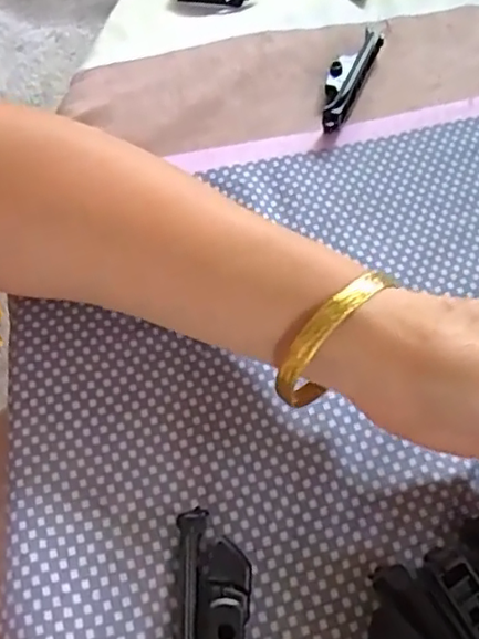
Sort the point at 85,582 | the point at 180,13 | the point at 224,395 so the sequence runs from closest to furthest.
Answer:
the point at 85,582 < the point at 224,395 < the point at 180,13

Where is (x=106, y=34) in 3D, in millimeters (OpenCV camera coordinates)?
(-79, -169, 387)

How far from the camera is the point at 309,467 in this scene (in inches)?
10.82

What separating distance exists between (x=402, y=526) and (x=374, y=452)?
0.095 feet

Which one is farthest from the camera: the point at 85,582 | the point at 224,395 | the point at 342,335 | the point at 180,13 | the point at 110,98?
the point at 180,13

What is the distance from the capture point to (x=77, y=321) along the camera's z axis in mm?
299

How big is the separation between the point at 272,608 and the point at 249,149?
0.213 m

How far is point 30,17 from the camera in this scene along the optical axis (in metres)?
1.652

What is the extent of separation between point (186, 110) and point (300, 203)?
80 mm

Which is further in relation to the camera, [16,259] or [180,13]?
[180,13]

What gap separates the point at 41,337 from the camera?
29.4 centimetres

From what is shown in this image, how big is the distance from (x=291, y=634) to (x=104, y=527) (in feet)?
0.249

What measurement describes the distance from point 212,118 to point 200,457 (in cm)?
17.8

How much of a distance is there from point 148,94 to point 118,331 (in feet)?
0.448

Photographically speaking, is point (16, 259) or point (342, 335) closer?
point (342, 335)

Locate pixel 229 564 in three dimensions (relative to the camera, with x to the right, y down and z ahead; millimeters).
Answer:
(-4, 82, 239)

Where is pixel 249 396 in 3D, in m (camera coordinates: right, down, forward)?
(0.004, 0.031, 0.288)

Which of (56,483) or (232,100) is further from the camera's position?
(232,100)

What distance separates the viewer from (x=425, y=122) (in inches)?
14.53

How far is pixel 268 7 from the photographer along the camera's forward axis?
0.397m

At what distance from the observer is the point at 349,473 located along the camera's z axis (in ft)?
0.902

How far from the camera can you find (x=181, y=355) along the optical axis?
294 millimetres

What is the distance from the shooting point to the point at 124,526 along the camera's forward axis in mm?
260
